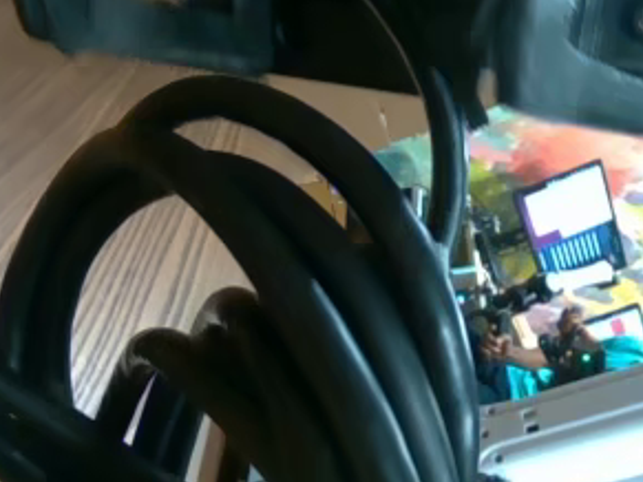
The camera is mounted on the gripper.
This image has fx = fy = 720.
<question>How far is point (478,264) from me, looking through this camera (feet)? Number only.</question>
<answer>8.2</answer>
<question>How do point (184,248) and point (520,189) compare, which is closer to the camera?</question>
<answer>point (184,248)</answer>
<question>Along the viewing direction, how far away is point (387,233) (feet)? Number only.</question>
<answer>0.3</answer>
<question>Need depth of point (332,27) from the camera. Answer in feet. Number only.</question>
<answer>0.5</answer>
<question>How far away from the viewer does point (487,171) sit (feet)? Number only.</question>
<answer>8.5</answer>
